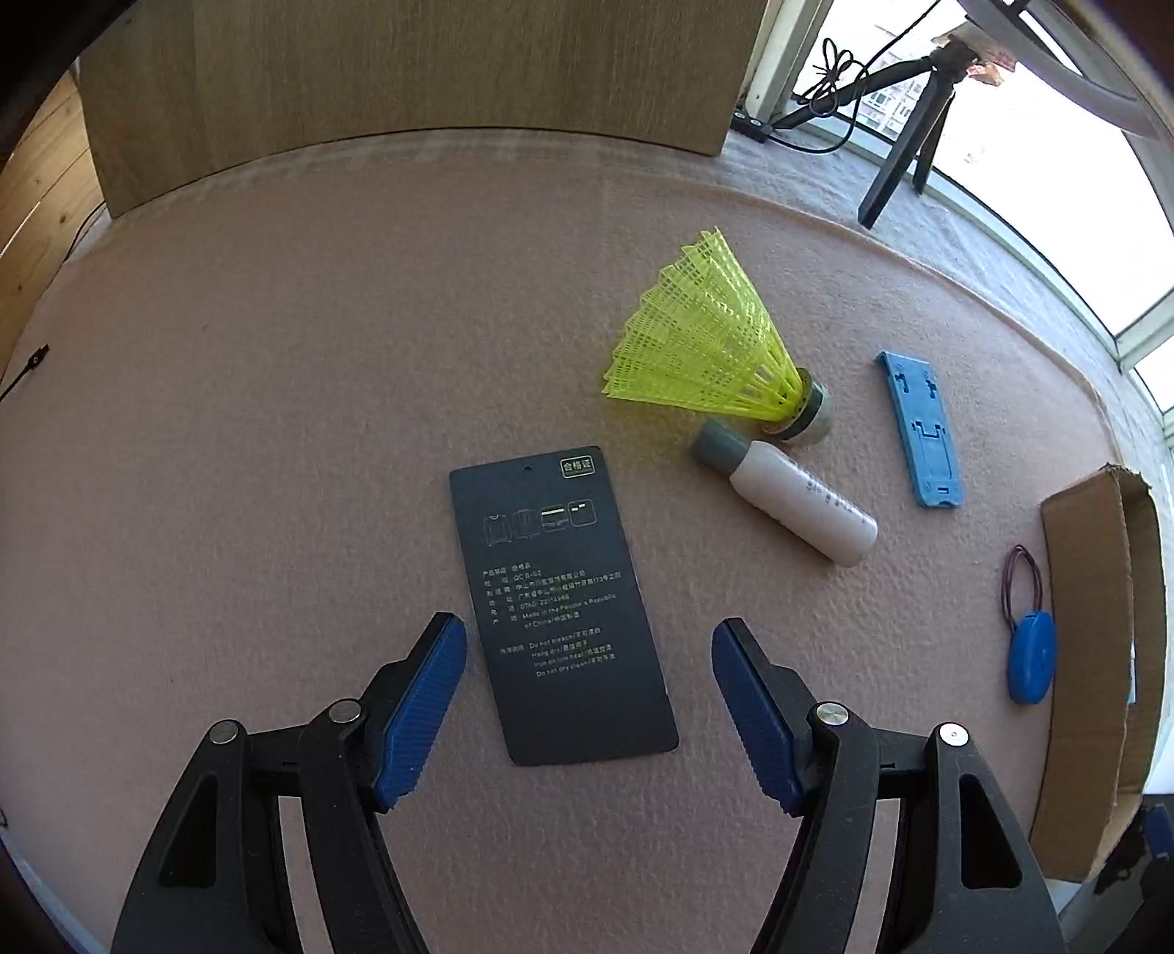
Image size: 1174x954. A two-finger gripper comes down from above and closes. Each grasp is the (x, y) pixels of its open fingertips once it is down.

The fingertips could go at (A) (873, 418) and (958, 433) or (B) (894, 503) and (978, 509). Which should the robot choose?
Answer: A

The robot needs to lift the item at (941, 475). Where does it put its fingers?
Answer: [[882, 423], [955, 437]]

